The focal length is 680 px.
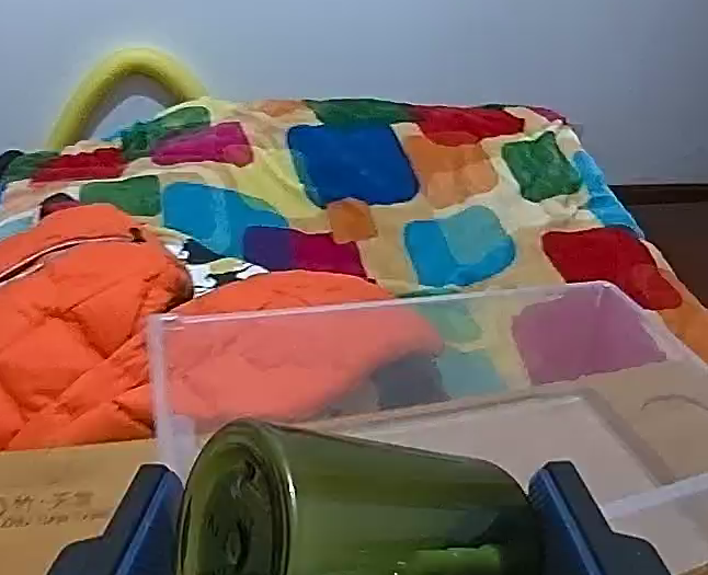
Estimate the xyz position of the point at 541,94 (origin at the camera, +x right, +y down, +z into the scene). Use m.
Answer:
(0.579, -0.599, 1.969)

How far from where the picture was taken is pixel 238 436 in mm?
99

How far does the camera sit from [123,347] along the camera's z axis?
1.344ft

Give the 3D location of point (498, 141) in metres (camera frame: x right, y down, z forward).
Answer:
(0.197, -0.200, 0.894)

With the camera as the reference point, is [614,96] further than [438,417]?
Yes

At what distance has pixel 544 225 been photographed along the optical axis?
802 mm

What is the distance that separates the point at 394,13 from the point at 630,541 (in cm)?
179.3

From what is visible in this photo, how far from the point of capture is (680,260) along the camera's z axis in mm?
1955

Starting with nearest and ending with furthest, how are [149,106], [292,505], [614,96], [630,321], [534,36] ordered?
[292,505], [630,321], [149,106], [534,36], [614,96]

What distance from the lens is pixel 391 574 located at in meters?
0.090

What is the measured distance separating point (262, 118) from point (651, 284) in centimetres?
58.2

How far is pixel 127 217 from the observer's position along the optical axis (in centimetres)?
54.4

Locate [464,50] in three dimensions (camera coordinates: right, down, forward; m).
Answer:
(0.312, -0.675, 1.820)

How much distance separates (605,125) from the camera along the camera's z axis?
2093mm

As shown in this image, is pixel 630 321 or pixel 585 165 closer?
pixel 630 321

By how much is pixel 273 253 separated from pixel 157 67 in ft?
3.362

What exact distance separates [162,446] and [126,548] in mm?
144

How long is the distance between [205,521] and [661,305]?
708 mm

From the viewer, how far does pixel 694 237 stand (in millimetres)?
2109

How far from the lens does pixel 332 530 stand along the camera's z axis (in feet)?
0.285

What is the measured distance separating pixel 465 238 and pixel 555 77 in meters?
1.361

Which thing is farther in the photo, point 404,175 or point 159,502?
point 404,175

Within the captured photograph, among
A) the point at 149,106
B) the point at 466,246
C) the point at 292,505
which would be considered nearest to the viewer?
the point at 292,505
